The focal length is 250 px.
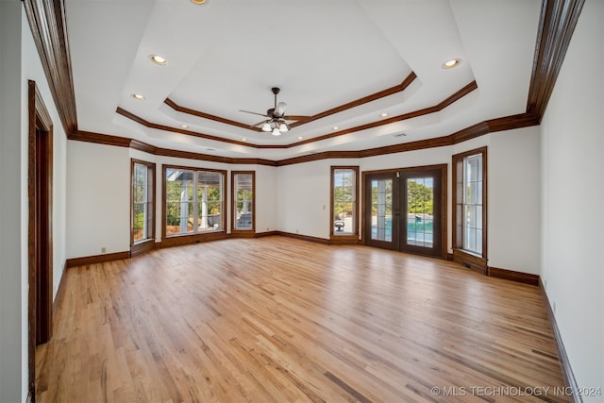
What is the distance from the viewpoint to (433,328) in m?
2.59

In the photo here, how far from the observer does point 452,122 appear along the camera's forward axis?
4.29 m

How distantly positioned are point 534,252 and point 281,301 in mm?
3974

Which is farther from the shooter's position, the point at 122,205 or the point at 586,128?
the point at 122,205

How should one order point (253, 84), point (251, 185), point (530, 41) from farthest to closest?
point (251, 185) → point (253, 84) → point (530, 41)

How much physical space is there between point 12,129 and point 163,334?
2053mm

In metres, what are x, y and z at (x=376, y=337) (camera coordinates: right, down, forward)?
(0.73, 1.34, 2.44)

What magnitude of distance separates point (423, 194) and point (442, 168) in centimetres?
72

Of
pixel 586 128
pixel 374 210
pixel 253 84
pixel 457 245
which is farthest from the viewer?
pixel 374 210

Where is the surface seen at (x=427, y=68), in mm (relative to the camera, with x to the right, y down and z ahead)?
(1484, -1579, 2938)

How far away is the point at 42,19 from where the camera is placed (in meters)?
1.67

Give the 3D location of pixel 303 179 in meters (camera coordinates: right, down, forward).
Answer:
(0.05, -0.69, 7.88)

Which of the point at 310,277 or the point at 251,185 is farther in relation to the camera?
the point at 251,185

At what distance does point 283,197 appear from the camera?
860 cm

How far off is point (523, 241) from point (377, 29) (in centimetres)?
392

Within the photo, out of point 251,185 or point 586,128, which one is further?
point 251,185

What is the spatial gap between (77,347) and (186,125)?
13.6 feet

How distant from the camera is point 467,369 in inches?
78.0

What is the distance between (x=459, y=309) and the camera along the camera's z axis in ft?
10.0

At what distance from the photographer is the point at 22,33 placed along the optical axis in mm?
1411

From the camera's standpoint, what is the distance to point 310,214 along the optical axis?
7.65 metres

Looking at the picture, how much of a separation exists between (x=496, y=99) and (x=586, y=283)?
8.96ft

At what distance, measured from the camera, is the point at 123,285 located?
3807mm
